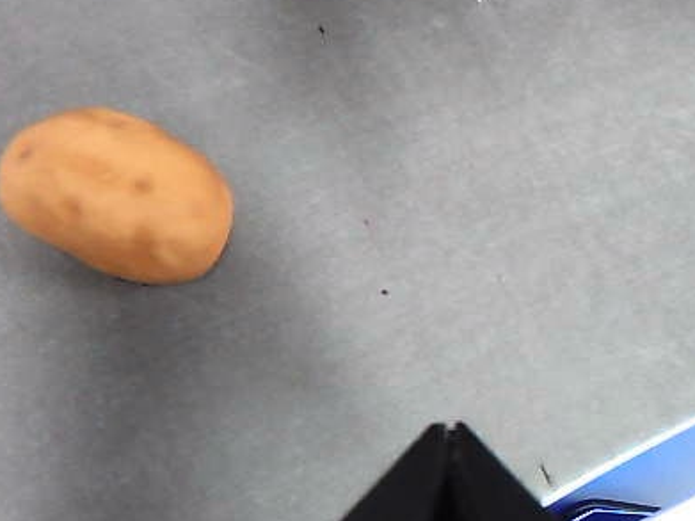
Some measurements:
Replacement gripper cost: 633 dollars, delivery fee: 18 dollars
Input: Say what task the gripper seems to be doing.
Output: probably reaching for a potato
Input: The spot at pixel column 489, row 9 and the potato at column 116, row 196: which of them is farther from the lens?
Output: The spot at pixel column 489, row 9.
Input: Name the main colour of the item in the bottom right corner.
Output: blue
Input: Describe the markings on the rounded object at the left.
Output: slightly darker spots
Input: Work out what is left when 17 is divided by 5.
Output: 2
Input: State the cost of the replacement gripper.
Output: 633 dollars
